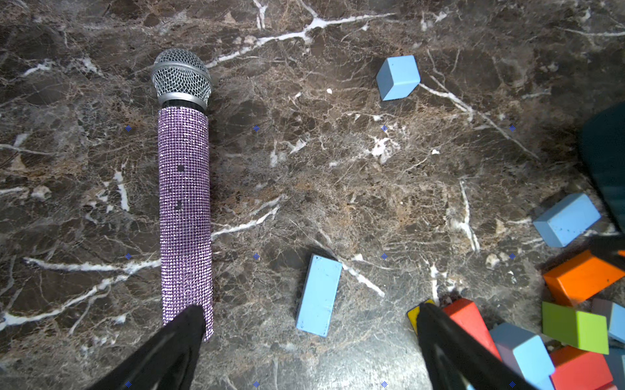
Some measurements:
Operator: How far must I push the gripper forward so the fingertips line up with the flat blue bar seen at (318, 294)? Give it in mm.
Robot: 72 mm
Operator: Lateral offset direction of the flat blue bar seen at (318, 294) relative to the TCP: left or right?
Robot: right
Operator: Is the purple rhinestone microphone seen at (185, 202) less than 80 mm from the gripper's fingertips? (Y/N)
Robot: N
